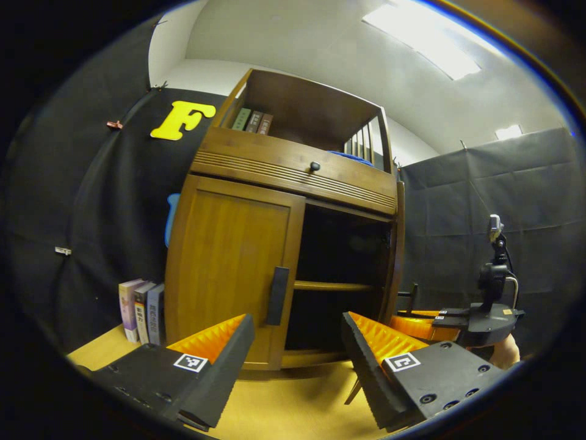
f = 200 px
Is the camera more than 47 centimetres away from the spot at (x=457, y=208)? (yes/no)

yes

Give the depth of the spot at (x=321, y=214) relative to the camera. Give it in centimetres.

It's 56.0 centimetres away.

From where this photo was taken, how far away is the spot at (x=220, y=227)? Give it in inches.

The spot at (x=220, y=227) sits about 15.3 inches away.

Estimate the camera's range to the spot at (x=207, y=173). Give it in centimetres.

39.6 centimetres.

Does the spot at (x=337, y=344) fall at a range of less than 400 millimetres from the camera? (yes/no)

no

